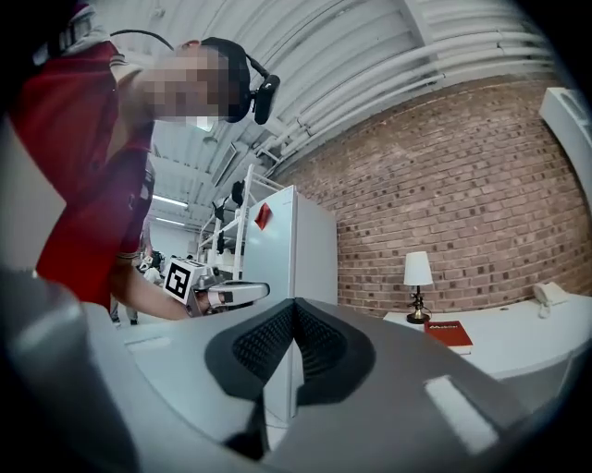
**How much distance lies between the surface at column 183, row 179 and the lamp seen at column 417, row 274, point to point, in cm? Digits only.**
432

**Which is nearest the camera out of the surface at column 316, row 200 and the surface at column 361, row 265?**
surface at column 361, row 265

